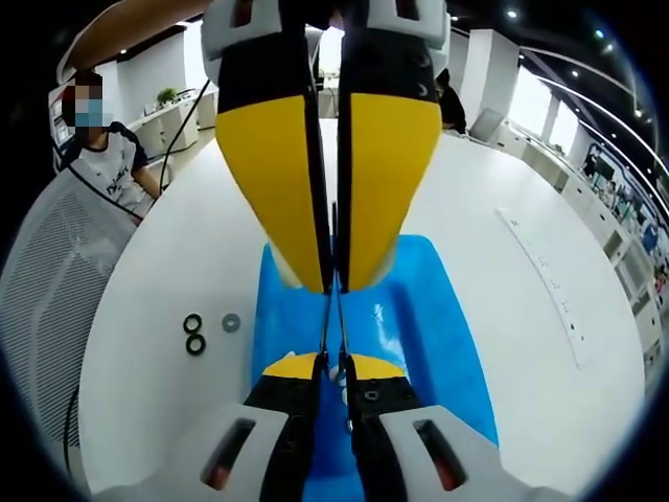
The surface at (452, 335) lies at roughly 11.8 centimeters from the camera.
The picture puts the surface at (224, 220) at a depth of 23.9 centimeters.
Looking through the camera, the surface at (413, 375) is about 13.5 centimeters away.
